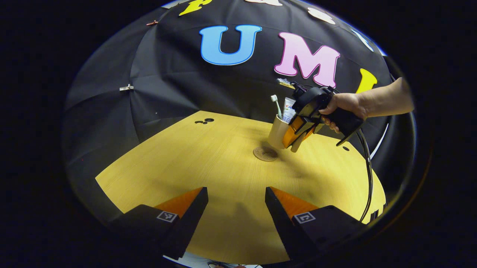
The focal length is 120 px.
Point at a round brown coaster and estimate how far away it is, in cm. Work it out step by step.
Pixel: (265, 153)
Edges: (255, 148), (276, 159)
Size in the image = √((276 - 255)² + (159 - 148)²) = 24 px
True size ≈ 8.6 cm
Distance = focal length · true size / size in the image = 120 · 8.6 / 24 = 43.0 cm
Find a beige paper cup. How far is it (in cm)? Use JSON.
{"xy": [277, 132], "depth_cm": 34.5}
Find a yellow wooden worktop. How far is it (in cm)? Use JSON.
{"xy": [208, 163], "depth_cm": 32.7}
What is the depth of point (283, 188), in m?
0.27
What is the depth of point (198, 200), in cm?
11.5
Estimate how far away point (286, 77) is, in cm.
49.7
